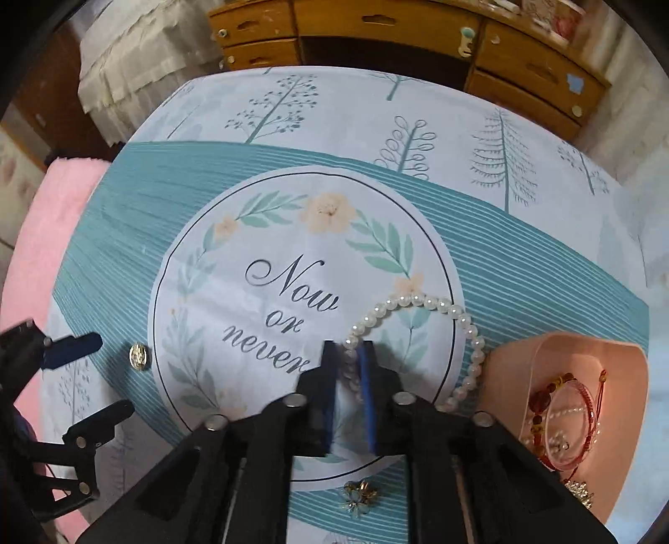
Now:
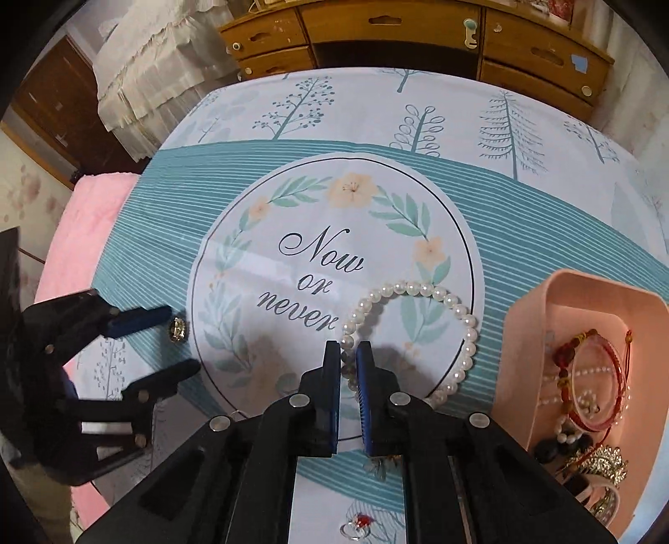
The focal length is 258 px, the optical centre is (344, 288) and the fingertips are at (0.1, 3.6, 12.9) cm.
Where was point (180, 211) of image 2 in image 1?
[143, 218]
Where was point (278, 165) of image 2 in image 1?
[249, 175]
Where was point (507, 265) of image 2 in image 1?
[490, 308]
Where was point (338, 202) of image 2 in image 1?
[313, 226]
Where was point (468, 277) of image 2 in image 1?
[450, 322]
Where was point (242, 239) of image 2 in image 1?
[206, 261]
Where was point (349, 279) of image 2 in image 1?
[322, 319]
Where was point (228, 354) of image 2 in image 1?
[193, 389]
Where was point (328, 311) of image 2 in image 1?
[298, 353]
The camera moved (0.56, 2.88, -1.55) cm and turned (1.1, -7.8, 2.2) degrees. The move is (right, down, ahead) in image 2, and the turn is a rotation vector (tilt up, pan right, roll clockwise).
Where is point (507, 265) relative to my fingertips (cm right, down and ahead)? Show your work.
Same point in image 1: (490, 308)
Lens distortion: too large to triangulate
Estimated depth ≈ 15.6 cm
Right of the camera ≈ 11.6 cm
Down from the camera ≈ -1.6 cm
Offset = (right, down, depth) − fingertips = (11.6, -1.6, 15.6) − (0.1, 3.6, 12.9) = (11.5, -5.2, 2.7) cm
If I closed now, would that point be between the fingertips? no
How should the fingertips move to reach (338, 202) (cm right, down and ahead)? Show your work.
Same point in image 1: (313, 226)
Lens distortion: too large to triangulate
Estimated depth ≈ 20.0 cm
Right of the camera ≈ -0.4 cm
Down from the camera ≈ -7.0 cm
Offset = (right, down, depth) − fingertips = (-0.4, -7.0, 20.0) − (0.1, 3.6, 12.9) = (-0.5, -10.6, 7.1) cm
If I closed now, would that point be between the fingertips? no
